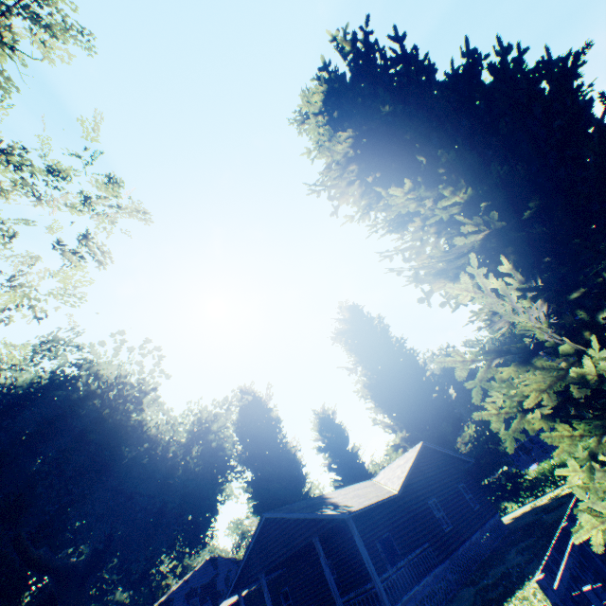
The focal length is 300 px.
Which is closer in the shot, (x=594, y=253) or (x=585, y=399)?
(x=594, y=253)

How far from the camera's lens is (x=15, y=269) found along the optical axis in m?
6.93

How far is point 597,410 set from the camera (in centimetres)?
527

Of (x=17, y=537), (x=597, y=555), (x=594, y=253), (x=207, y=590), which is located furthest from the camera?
(x=207, y=590)

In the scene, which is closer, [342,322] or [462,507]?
[462,507]

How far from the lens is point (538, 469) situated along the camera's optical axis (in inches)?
1142

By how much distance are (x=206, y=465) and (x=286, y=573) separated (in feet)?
35.4

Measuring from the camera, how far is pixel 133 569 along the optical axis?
23.4 metres

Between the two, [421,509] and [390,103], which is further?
[421,509]

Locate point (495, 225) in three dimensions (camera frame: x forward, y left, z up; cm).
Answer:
(507, -322, 129)

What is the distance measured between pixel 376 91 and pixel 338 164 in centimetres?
250

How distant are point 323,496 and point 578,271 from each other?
19848 millimetres

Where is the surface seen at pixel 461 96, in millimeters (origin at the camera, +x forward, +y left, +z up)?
(5812, -3042, 3969)

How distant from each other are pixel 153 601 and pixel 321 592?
49668mm

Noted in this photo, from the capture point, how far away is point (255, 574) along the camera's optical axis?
1720 cm

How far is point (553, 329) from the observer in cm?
491

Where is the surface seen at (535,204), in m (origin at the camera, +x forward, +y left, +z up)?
(4.61, -3.54, 1.49)

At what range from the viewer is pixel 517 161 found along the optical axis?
6.19m

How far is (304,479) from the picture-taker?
28016mm

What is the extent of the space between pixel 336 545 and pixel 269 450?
33.4ft

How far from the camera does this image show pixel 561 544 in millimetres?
6441

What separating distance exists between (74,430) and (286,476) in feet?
56.6

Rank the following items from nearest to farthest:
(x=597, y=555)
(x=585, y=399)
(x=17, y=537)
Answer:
1. (x=585, y=399)
2. (x=597, y=555)
3. (x=17, y=537)
